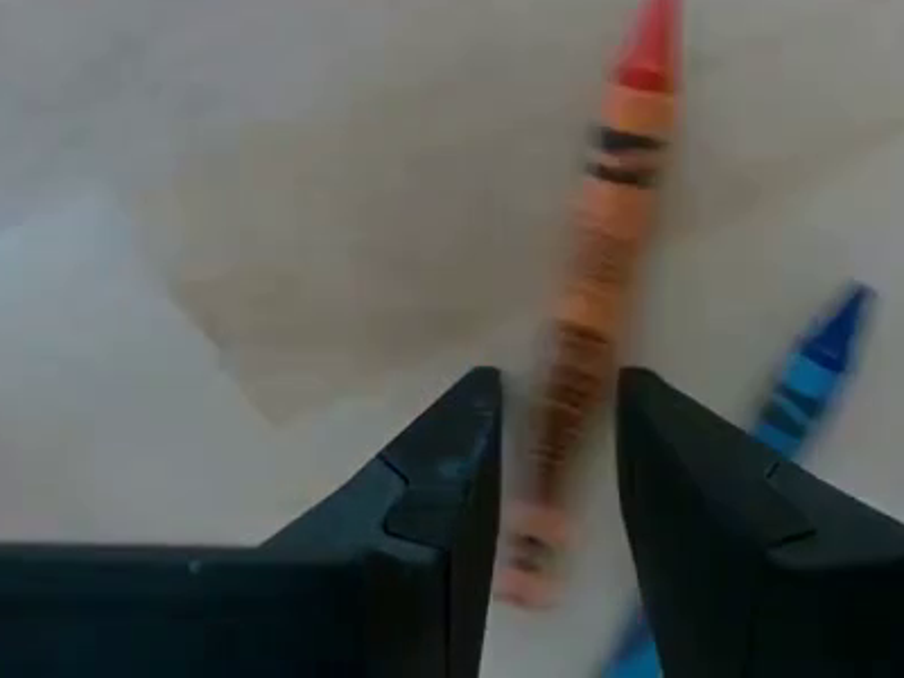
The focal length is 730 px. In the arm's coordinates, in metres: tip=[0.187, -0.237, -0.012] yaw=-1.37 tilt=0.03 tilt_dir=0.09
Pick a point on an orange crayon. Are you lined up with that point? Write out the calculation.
Orange crayon: at (604, 254)
Spot straight below the gripper: (564, 401)
Gap right in the image ≈ 0.004 m
Gap up in the image ≈ 0.024 m
Image right, in the arm's axes = (cos(yaw), sin(yaw)) = (cos(-1.37), sin(-1.37)) = (0.199, -0.980)
Image up, in the arm's axes = (-sin(yaw), cos(yaw)) = (0.980, 0.199)
Move = gap right × image right + gap up × image up = 0.004 × (0.199, -0.980) + 0.024 × (0.980, 0.199) = (0.024, 0.001) m
Goal = tip + move = (0.187, -0.237) + (0.024, 0.001) = (0.211, -0.236) m
Length of the move = √(0.024² + 0.001²) = 0.024 m
Lined up (within 0.02 m)? 0.024 ≥ 0.02, so no
